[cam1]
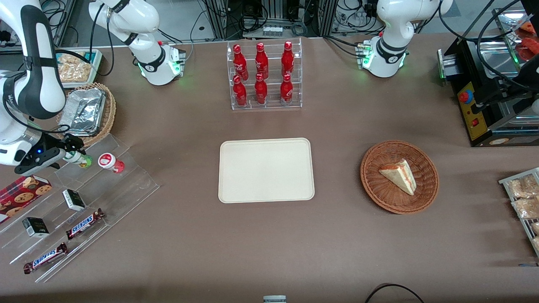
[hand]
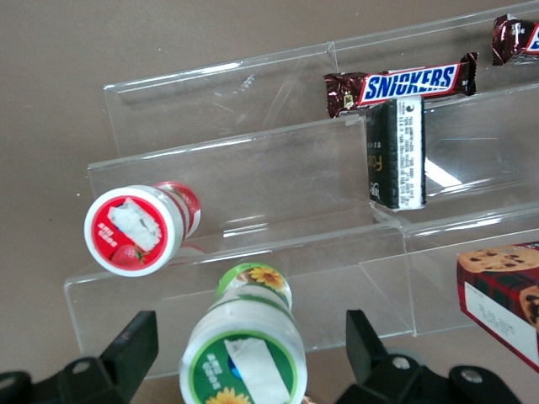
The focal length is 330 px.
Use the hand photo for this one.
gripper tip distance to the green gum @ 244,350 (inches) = 1.0
